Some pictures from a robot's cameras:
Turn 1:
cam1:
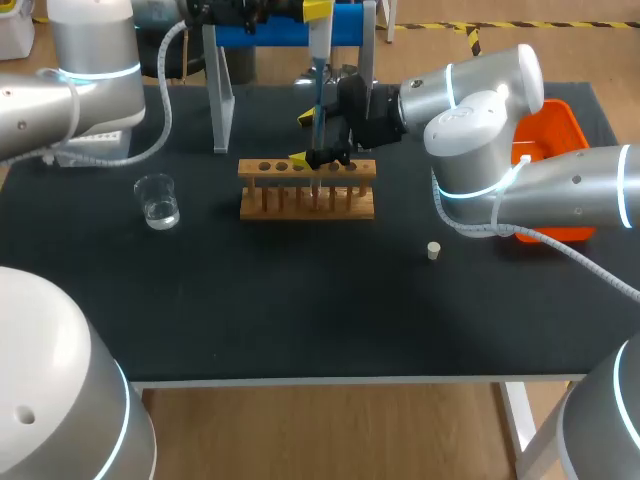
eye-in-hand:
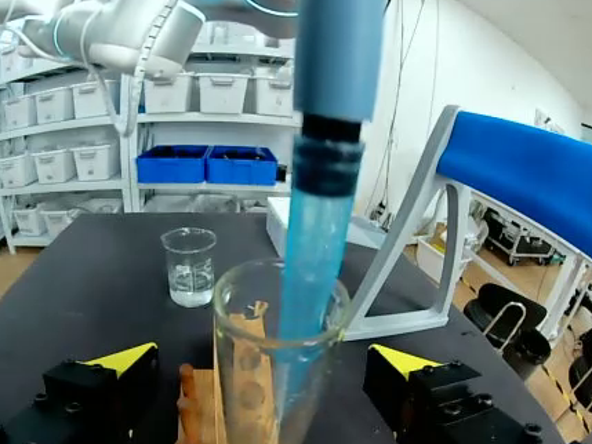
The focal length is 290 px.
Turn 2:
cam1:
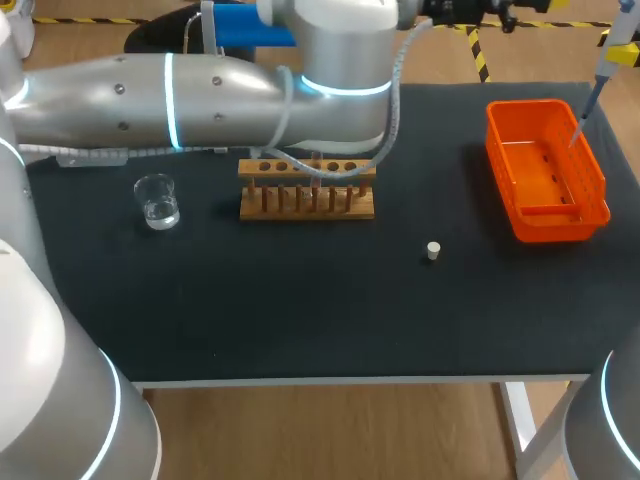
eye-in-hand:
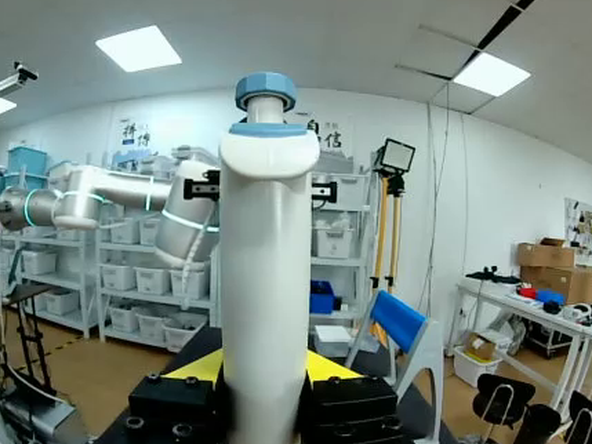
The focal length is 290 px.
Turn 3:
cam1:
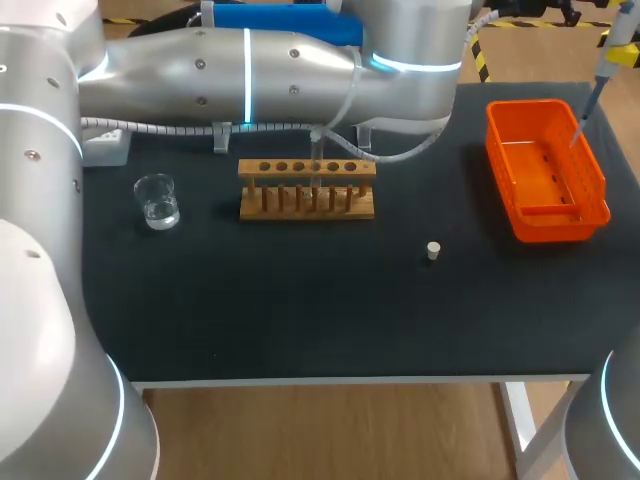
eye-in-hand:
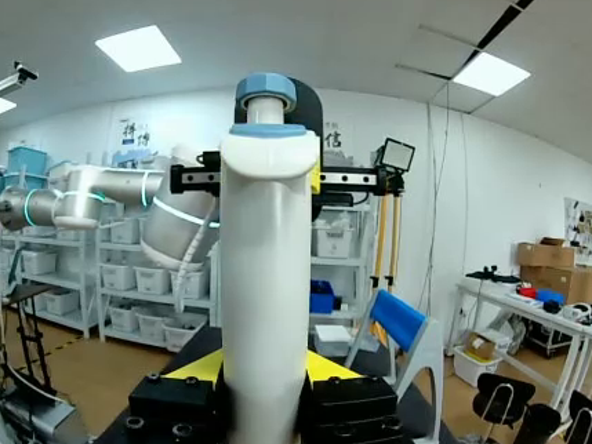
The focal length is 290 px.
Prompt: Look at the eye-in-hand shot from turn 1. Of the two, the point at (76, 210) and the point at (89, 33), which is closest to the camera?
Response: Out of the point at (76, 210) and the point at (89, 33), closest to the camera is the point at (89, 33).

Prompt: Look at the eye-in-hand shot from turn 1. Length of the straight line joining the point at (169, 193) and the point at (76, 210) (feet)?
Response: distance from the point at (169, 193) to the point at (76, 210) is roughly 2.3 feet

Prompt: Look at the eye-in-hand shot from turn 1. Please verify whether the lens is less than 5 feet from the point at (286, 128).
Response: nope

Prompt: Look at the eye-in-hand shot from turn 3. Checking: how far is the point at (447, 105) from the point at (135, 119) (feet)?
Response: In the real scene, the point at (447, 105) and the point at (135, 119) are separated by 11.4 feet, point to point.

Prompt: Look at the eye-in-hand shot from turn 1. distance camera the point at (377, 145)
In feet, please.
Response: The point at (377, 145) is at a depth of 8.0 feet.

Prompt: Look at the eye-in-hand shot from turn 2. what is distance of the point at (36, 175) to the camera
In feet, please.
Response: The distance between the lens and the point at (36, 175) is 8.1 feet.

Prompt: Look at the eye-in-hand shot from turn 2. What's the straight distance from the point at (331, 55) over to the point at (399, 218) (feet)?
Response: Between the point at (331, 55) and the point at (399, 218), the distance is 4.9 feet.

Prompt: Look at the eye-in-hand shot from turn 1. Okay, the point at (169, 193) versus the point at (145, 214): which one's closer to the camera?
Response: Depth-wise, of the point at (169, 193) and the point at (145, 214), the nearer is the point at (145, 214).

